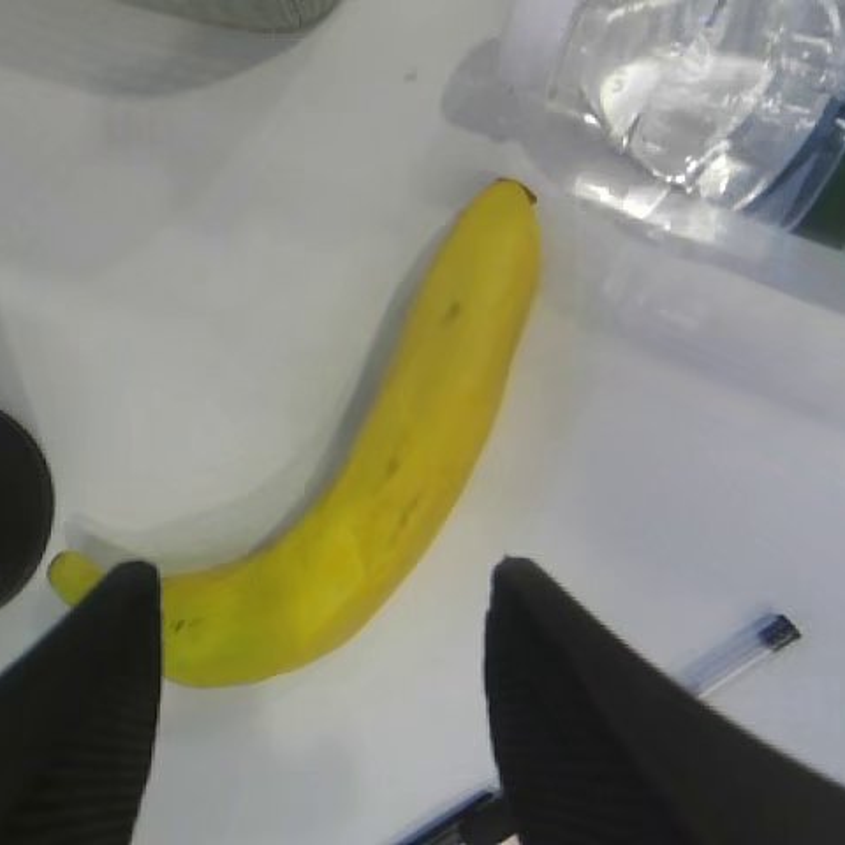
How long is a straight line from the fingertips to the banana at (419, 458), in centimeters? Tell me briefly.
approx 12.5 cm
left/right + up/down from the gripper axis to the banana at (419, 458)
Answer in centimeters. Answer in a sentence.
You'd move 2.9 cm to the right and 3.1 cm down.
